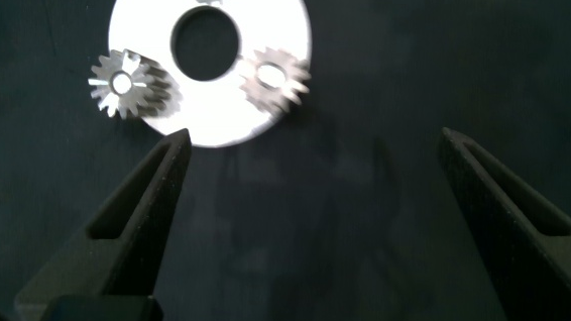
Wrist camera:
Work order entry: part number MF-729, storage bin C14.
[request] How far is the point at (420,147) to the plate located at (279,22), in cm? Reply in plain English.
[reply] Measured in 3D, the distance from the point at (420,147) to the plate located at (279,22) is 12.9 centimeters.
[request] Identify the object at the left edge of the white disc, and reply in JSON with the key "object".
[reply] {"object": "small metallic toothed gear"}
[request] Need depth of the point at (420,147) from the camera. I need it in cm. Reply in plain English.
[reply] From the lens, the point at (420,147) is about 22.8 centimeters away.
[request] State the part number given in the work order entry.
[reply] The part number is MF-729.
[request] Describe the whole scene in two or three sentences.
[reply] A white disc with a round hole in it lies on a dark surface, with two small toothed gears at its lower left and right. The dark fingers of a gripper reach in from the left and right edges of the photo. The rest of the surface in view looks empty.
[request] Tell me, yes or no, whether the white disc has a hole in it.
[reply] Yes, the white disc has a round hole in it.
